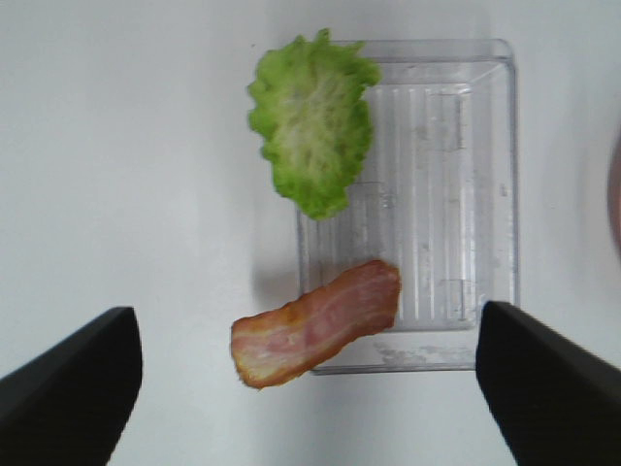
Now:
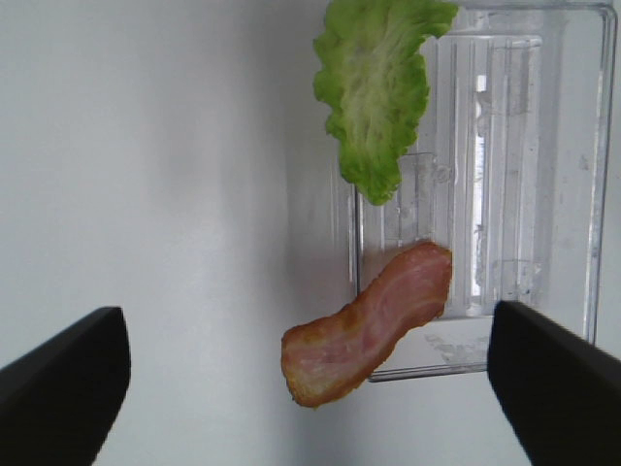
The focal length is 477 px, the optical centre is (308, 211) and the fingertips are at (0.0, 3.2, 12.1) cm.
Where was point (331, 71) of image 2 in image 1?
[266, 110]
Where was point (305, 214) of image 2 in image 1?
[267, 230]
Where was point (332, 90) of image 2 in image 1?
[266, 124]
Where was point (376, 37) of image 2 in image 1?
[309, 84]
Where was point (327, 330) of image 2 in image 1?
[271, 322]
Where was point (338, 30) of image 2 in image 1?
[268, 79]
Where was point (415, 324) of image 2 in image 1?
[366, 333]
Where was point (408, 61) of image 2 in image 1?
[354, 105]
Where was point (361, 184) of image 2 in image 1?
[294, 200]
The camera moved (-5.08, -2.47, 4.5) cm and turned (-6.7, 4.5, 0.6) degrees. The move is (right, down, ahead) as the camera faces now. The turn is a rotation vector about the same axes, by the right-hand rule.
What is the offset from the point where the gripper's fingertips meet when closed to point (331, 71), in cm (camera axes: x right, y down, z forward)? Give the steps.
Match in image 1: (266, 110)
Lens distortion: small
Without the rotation = (266, 110) rotated by (6.7, -4.5, -0.6) degrees = (224, 49)
Shift in x = 224 - 331 = -107 px
Pixels from centre = 224 - 308 = -84 px
Depth = (focal length · move right - pixels from centre · move ahead) / shift = (477 · (-5.08) - (-84) · 4.5) / (-107) = (-2423.16 - (-378)) / (-107) = -2045.16 / (-107) = 19.1 cm
Right of the camera = (x - centre x) · depth / focal length = (331 - 308) · 19.1 / 477 = 0.9 cm
Down from the camera = (y - centre y) · depth / focal length = (71 - 211) · 19.1 / 477 = -5.6 cm
Offset = (right, down, depth) - fingertips = (0.9, -5.6, 19.1) - (0.0, 3.2, 12.1) = (0.9, -8.8, 7.0) cm
Would closing now pinch that exact spot? no
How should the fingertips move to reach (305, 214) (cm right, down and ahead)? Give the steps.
Match in image 1: (267, 230)
Lens distortion: small
Without the rotation = (267, 230) rotated by (6.7, -4.5, -0.6) degrees = (229, 175)
Shift in x = 229 - 305 = -76 px
Pixels from centre = 229 - 308 = -79 px
Depth = (focal length · move right - pixels from centre · move ahead) / shift = (477 · (-5.08) - (-79) · 4.5) / (-76) = (-2423.16 - (-355.5)) / (-76) = -2067.66 / (-76) = 27.2 cm
Right of the camera = (x - centre x) · depth / focal length = (305 - 308) · 27.2 / 477 = -0.2 cm
Down from the camera = (y - centre y) · depth / focal length = (214 - 211) · 27.2 / 477 = 0.2 cm
Offset = (right, down, depth) - fingertips = (-0.2, 0.2, 27.2) - (0.0, 3.2, 12.1) = (-0.2, -3.0, 15.1) cm
Would closing now pinch that exact spot? no
